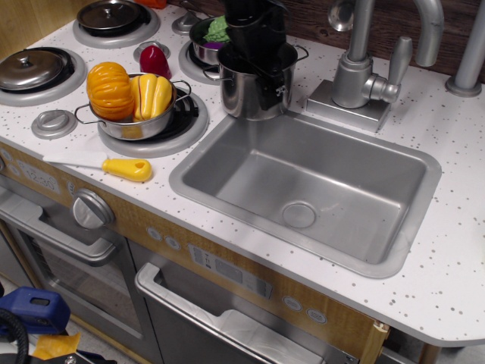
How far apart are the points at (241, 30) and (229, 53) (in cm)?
7.8
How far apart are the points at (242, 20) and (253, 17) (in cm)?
1.2
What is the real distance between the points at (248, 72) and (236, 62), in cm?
2.6
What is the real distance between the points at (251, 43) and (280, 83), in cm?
5.0
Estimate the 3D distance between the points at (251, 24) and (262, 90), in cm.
7.1
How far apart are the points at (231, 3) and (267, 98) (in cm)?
10.8
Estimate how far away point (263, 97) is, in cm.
48.8
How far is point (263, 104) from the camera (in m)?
0.506
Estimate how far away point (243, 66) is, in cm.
53.1
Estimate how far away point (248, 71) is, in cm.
54.2
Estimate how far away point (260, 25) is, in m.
0.446
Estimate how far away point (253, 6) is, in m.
0.422
